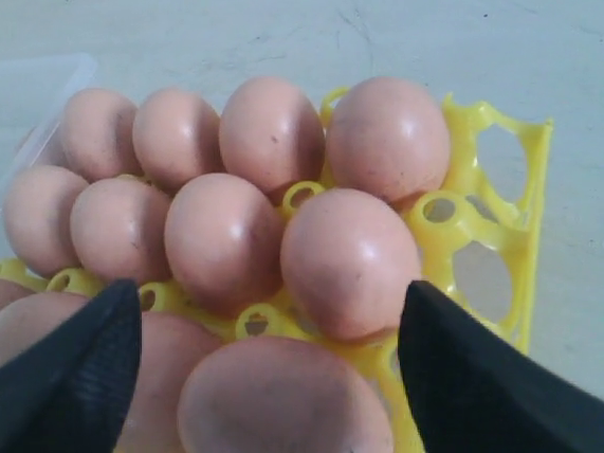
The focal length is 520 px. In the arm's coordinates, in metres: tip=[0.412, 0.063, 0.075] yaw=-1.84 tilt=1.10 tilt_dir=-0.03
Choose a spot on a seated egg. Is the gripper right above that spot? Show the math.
Seated egg: pixel (288, 400)
Where the gripper would land: (303, 345)
Offset right in the picture ≈ -0.003 m
Offset up in the picture ≈ -0.014 m
Picture right, in the arm's axes = (cos(yaw), sin(yaw)) = (cos(-1.84), sin(-1.84)) = (-0.266, -0.964)
Picture up, in the arm's axes = (-sin(yaw), cos(yaw)) = (0.964, -0.266)
Move = offset right × picture right + offset up × picture up = -0.003 × (-0.266, -0.964) + (-0.014) × (0.964, -0.266) = (-0.013, 0.007) m
New position = tip + move = (0.412, 0.063) + (-0.013, 0.007) = (0.399, 0.070) m
Length of the move = √((-0.013)² + 0.007²) = 0.015 m
Lined up (within 0.02 m)? 0.015 < 0.02, so yes
